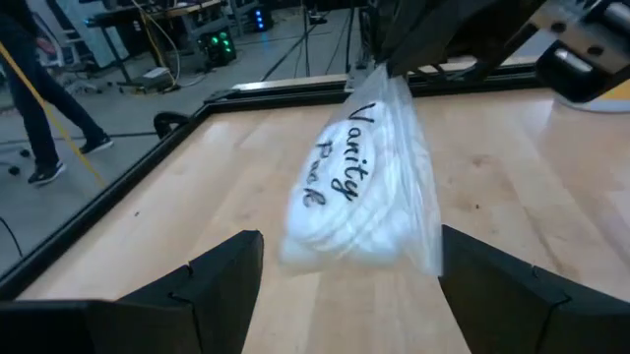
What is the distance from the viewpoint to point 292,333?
0.24 metres

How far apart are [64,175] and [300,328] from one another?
9.825ft

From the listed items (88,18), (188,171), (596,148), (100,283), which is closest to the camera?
(100,283)

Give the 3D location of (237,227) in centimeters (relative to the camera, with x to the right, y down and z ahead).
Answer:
(-8.7, 5.2, 34.6)

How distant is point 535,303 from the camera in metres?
0.06

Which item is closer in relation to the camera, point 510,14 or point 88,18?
point 510,14

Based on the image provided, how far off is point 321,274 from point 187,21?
15.155 ft

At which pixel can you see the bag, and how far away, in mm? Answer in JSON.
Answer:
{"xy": [363, 187], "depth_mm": 112}

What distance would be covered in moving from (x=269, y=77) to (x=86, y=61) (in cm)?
276.9

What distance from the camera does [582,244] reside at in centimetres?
26.1

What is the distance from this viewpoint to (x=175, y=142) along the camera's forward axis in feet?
1.79

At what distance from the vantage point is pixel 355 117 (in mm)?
133

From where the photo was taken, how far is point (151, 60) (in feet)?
14.55

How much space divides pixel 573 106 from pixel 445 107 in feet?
0.55

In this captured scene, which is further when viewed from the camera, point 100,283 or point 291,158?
point 291,158

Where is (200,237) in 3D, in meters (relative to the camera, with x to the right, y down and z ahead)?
(-0.126, 0.062, 0.342)

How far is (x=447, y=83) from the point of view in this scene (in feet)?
1.76

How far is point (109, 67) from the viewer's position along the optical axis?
4.32 m
